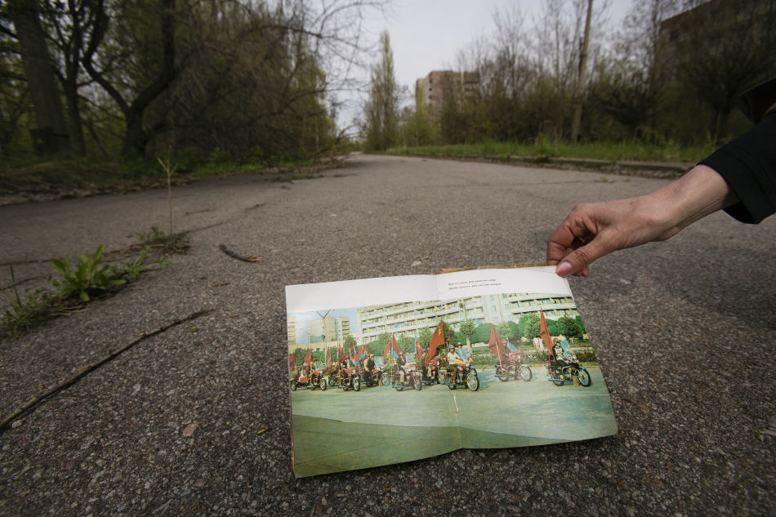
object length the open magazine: 380 millimeters
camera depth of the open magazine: 502 millimeters
